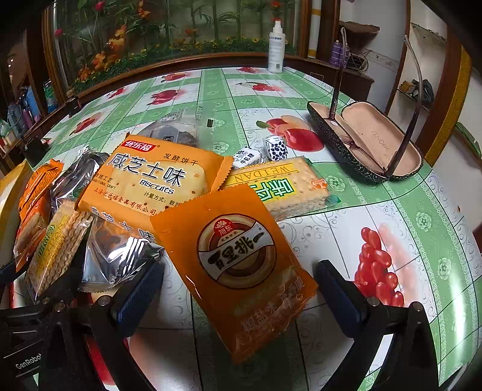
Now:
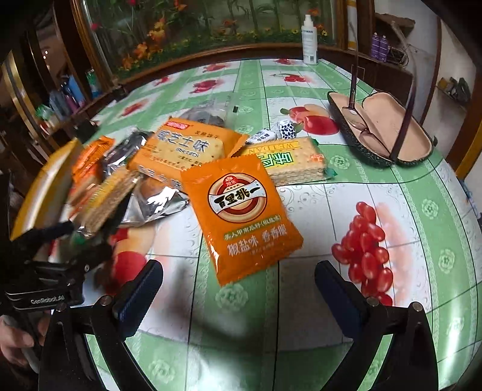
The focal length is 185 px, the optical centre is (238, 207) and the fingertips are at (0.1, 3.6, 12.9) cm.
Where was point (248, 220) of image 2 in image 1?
[258, 282]
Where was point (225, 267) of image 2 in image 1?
[239, 344]
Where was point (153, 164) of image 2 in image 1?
[110, 206]
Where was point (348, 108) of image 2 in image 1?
[329, 119]
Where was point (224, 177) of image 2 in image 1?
[214, 222]
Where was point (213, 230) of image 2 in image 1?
[216, 303]
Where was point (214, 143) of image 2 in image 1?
[193, 171]
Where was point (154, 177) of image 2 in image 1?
[113, 223]
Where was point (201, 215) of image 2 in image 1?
[193, 283]
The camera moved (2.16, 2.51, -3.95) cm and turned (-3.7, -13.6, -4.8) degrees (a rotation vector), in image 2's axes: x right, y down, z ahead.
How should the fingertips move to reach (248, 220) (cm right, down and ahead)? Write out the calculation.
Same point in image 1: (258, 282)
Lens distortion: small
With the camera's turn undone = (258, 282) rotated by (3.7, 13.6, 4.8) degrees = (297, 275)
Disparity in y = 275 - 220 = 55 px
Pixels from centre = 275 - 207 = 68 px
Depth = (focal length × move down - pixels from centre × move ahead) / disparity = (185 × 2.51 - 68 × (-3.95)) / 55 = (464.35 - (-268.6)) / 55 = 732.95 / 55 = 13.3 cm
Right of the camera = (x - centre x) × depth / focal length = (248 - 238) × 13.3 / 185 = 0.7 cm
Down from the camera = (y - centre y) × depth / focal length = (220 - 207) × 13.3 / 185 = 0.9 cm
Offset = (right, down, depth) - fingertips = (0.7, 0.9, 13.3) - (0.1, 3.6, 12.9) = (0.6, -2.7, 0.4) cm
Between the fingers? no
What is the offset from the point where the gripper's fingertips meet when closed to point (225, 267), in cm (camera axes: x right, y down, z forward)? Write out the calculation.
Same point in image 1: (239, 344)
Lens distortion: too large to triangulate
Estimated depth ≈ 11.4 cm
Right of the camera = (x - centre x) × depth / focal length = (225 - 238) × 11.4 / 185 = -0.8 cm
Down from the camera = (y - centre y) × depth / focal length = (267 - 207) × 11.4 / 185 = 3.7 cm
Offset = (right, down, depth) - fingertips = (-0.8, 3.7, 11.4) - (0.1, 3.6, 12.9) = (-0.9, 0.1, -1.5) cm
Between the fingers? yes
